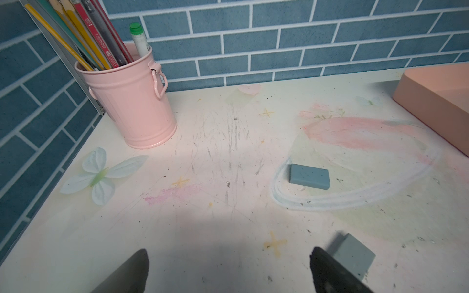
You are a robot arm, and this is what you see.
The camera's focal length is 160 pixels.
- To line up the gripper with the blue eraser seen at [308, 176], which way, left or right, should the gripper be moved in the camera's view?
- Right.
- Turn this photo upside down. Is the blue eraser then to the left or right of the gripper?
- Left.
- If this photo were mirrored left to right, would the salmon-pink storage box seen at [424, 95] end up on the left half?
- Yes.
